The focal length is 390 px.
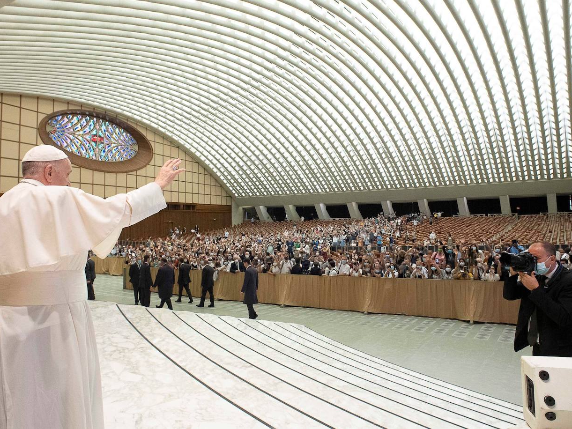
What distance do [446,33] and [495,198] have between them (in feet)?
81.1

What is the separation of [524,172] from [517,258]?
33002 millimetres

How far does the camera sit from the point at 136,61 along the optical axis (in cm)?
2237

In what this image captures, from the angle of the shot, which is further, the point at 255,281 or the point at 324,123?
the point at 324,123

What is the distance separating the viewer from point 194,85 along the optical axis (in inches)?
1006

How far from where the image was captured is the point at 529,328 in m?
3.74

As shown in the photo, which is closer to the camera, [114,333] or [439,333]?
[114,333]

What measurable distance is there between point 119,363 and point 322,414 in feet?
7.07

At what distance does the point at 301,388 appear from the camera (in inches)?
159

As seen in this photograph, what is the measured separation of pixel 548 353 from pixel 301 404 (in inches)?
88.7

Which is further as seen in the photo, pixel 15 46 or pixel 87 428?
pixel 15 46

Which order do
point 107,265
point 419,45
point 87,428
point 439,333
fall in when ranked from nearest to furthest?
point 87,428 < point 439,333 < point 419,45 < point 107,265

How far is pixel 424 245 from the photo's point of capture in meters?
17.2

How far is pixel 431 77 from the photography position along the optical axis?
22.5 m

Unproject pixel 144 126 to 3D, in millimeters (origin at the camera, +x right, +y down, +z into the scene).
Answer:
(-12995, -8033, 35409)

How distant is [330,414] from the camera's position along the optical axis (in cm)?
348

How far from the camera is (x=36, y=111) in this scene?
2824cm

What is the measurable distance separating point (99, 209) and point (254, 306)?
11.3 m

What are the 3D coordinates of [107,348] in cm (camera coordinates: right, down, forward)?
(-210, 157, 452)

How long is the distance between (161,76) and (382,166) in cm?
1890

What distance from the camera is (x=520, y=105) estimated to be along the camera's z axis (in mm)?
22719

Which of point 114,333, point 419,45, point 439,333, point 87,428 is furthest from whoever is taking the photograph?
point 419,45

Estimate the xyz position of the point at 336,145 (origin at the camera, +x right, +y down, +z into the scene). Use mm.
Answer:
(4107, -5640, 32250)
